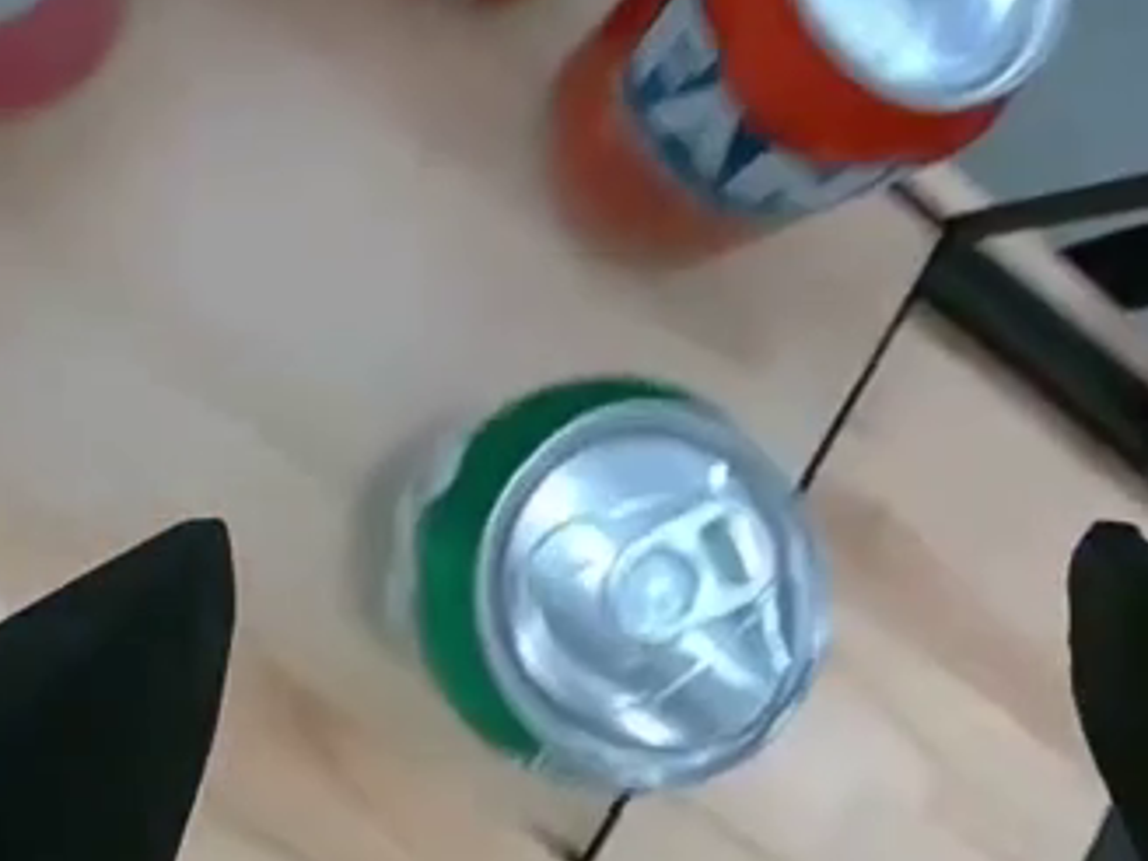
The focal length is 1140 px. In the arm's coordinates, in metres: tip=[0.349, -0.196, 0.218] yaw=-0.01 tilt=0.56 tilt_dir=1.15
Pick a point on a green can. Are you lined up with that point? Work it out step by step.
Green can: pixel (610, 582)
Where the gripper would land: (500, 566)
Offset right in the picture ≈ 0.017 m
Offset up in the picture ≈ -0.003 m
Picture right, in the arm's axes = (cos(yaw), sin(yaw)) = (cos(-0.01), sin(-0.01)) = (1.000, -0.010)
Picture up, in the arm's axes = (-sin(yaw), cos(yaw)) = (0.010, 1.000)
Move = offset right × picture right + offset up × picture up = 0.017 × (1.000, -0.010) + (-0.003) × (0.010, 1.000) = (0.017, -0.003) m
Goal = tip + move = (0.349, -0.196) + (0.017, -0.003) = (0.366, -0.199) m
Distance to move = √(0.017² + (-0.003)²) = 0.017 m
Lined up (within 0.02 m)? 0.017 < 0.02, so yes
